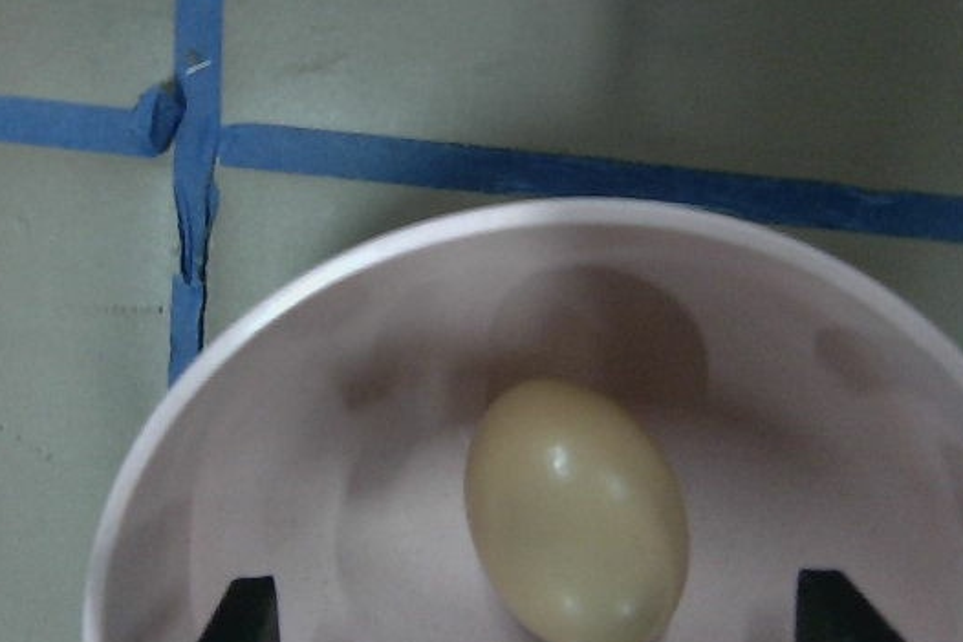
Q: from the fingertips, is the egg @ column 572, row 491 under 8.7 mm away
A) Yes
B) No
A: B)
